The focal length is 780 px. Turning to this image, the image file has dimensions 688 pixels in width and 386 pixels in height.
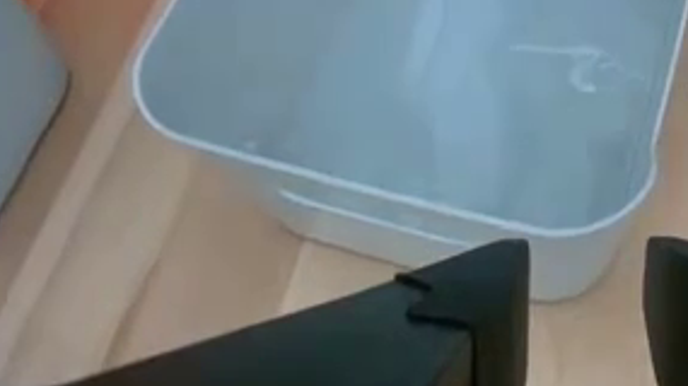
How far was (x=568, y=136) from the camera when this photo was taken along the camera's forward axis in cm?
27.2

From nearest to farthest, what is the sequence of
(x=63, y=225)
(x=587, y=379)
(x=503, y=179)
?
(x=587, y=379) → (x=503, y=179) → (x=63, y=225)

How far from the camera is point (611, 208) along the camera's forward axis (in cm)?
25.6

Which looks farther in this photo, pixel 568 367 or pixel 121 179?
pixel 121 179

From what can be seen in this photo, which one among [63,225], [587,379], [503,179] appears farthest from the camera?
[63,225]

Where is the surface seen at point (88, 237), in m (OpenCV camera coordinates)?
(-0.087, 0.015, 0.301)

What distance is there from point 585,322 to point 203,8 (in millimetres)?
153

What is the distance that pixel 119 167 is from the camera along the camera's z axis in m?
0.312

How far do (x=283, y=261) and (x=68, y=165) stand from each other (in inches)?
3.76

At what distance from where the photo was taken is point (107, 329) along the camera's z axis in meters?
0.283

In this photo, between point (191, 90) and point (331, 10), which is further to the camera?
point (331, 10)

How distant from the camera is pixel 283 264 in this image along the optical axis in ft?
0.912

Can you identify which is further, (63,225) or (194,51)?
(63,225)

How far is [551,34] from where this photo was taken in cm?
29.2

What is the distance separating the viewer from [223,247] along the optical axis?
286 mm

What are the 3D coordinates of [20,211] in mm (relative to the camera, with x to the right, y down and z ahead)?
(-113, 6, 313)

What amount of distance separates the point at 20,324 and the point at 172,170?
2.75 inches

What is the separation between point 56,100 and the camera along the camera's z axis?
0.328 metres

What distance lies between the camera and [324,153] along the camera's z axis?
29.3 centimetres

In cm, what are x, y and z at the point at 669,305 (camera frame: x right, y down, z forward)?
(3.8, 1.3, 8.7)

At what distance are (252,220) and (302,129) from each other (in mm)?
39

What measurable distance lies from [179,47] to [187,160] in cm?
7.3

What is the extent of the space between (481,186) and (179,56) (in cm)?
10.7
